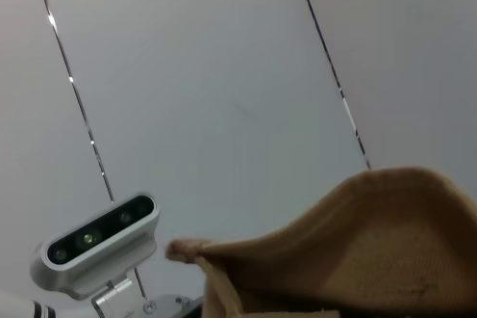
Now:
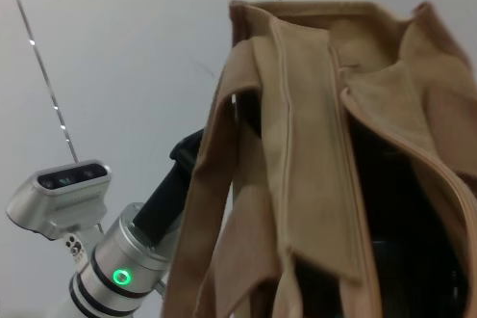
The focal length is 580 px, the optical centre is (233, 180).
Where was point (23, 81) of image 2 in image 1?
[60, 118]
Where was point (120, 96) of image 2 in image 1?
[157, 133]
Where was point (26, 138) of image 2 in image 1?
[62, 175]
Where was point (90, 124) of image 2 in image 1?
[126, 161]
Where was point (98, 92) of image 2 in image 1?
[134, 129]
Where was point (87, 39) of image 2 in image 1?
[125, 76]
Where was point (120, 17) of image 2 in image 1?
[158, 53]
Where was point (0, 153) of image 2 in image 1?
[36, 190]
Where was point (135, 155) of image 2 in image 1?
[170, 192]
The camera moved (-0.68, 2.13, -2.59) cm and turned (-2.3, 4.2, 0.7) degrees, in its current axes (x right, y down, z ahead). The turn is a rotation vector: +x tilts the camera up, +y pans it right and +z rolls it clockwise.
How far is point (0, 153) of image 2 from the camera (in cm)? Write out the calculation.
Match in image 1: (36, 190)
Lens distortion: small
Without the rotation = (36, 190) rotated by (2.3, -4.2, -0.7) degrees = (-13, 169)
Parallax in y = 169 - 153 = 16 px
Pixels from centre = 169 - 180 = -11 px
Depth = (focal length * move down - pixels from centre * move ahead) / parallax = (580 * 2.13 - (-11) * (-2.59)) / 16 = (1235.4 - 28.49) / 16 = 1206.91 / 16 = 75.4 cm
